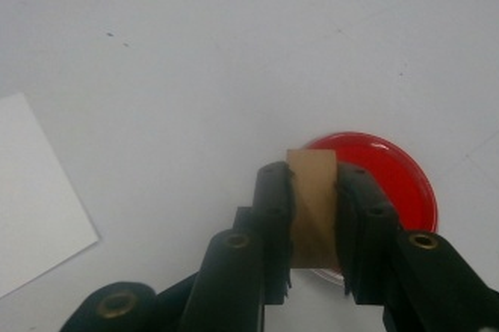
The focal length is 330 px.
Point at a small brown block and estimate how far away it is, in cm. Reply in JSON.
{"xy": [312, 205], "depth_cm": 10.0}
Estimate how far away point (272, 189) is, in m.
0.090
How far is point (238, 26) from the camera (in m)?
0.218
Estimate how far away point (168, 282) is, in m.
0.147
